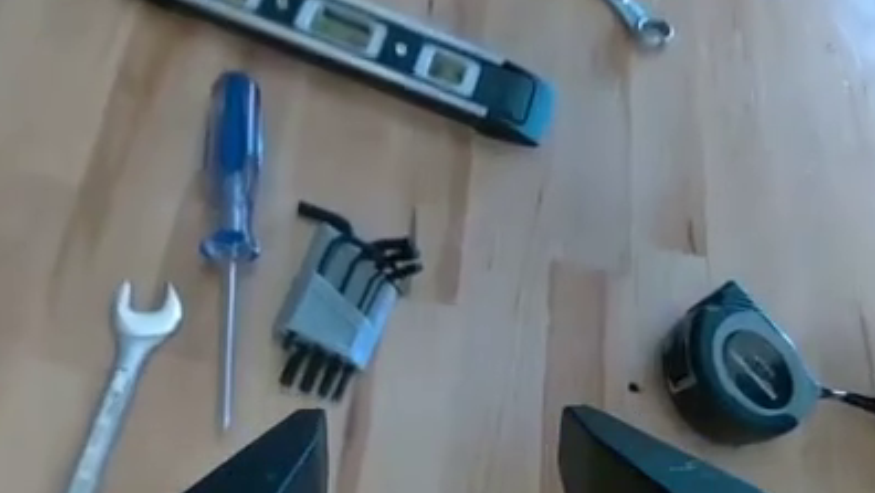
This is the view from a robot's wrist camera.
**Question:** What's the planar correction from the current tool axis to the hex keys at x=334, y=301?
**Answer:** left by 3.1 cm, then down by 4.7 cm

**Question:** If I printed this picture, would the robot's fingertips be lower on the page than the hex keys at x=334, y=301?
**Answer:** yes

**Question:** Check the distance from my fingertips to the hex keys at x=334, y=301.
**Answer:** 20.0 cm

